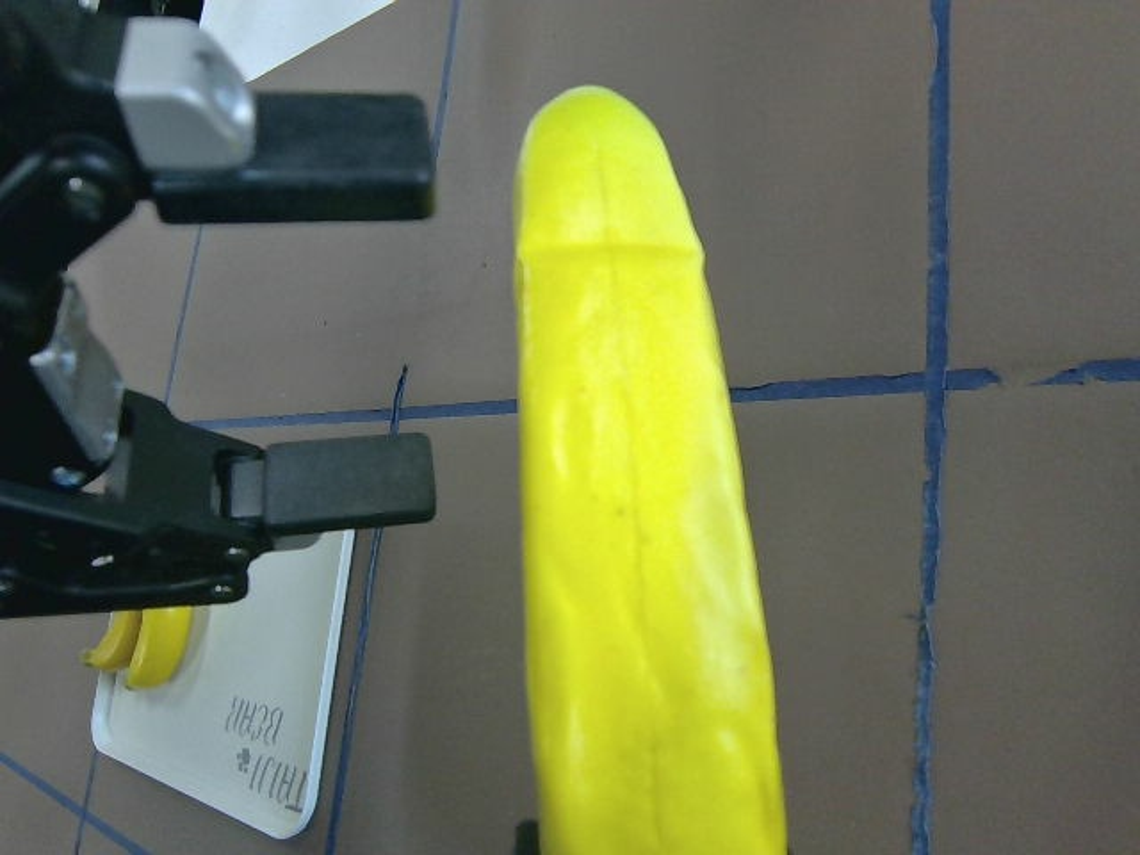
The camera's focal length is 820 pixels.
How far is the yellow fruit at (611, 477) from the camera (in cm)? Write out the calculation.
Real span ≈ 3.5 cm
Opposite edges: (523, 485), (737, 466)
Span in the image = √((737 − 523)² + (485 − 466)²) = 215 px
Distance = focal length × real span ÷ span in the image = 820 × 3.5 ÷ 215 = 13.3 cm
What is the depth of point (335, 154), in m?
0.15
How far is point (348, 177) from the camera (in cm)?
15.0
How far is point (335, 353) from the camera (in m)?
0.71
